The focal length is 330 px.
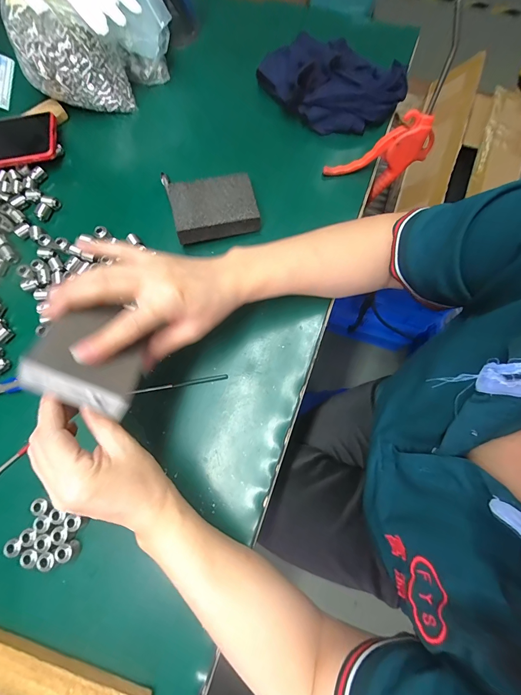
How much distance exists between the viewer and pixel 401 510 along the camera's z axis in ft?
0.839

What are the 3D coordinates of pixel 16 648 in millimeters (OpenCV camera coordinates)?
(-208, 256, 279)

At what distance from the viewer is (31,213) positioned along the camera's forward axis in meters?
0.412

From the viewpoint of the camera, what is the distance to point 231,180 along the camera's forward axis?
0.385 meters

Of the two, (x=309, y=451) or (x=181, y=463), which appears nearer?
(x=181, y=463)

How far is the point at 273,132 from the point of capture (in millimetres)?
444

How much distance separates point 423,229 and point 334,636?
359 mm

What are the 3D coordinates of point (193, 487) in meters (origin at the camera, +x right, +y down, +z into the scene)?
(-0.066, 0.139, 0.324)

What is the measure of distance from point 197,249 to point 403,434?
0.300 m

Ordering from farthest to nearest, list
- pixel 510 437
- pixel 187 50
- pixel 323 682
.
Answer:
pixel 187 50, pixel 323 682, pixel 510 437

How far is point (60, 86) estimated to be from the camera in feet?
1.344

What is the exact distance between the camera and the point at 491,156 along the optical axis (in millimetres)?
589

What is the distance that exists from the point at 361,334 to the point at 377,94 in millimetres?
733

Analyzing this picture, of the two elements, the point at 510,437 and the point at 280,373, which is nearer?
the point at 510,437

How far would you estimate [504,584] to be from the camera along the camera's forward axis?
179 millimetres

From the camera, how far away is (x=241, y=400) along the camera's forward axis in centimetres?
34.7

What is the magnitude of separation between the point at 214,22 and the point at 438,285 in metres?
0.510

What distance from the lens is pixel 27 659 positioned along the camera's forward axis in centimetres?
27.4

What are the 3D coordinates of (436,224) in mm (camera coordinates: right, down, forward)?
(156, -109, 290)

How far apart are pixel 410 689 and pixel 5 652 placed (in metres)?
0.319

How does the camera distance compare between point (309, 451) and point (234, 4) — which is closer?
point (309, 451)

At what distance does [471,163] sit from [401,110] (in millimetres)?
757

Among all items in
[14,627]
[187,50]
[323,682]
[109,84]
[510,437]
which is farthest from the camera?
[187,50]
